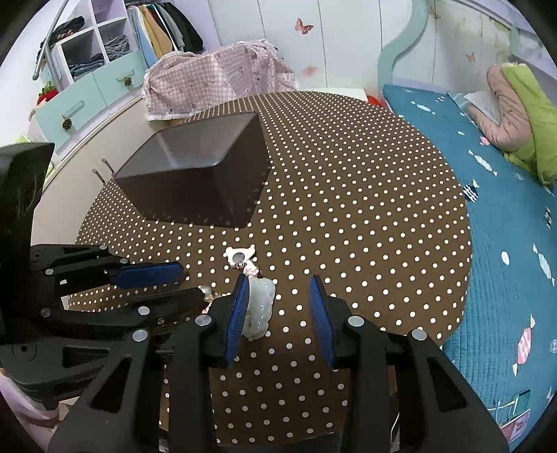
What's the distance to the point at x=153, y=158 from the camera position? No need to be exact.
17 centimeters
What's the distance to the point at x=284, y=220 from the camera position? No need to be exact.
19 centimeters
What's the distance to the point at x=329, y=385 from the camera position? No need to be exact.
10 centimeters
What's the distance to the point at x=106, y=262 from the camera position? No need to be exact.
12 centimeters
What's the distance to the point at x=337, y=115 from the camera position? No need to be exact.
30 centimeters
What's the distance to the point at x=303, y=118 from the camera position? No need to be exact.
31 centimeters
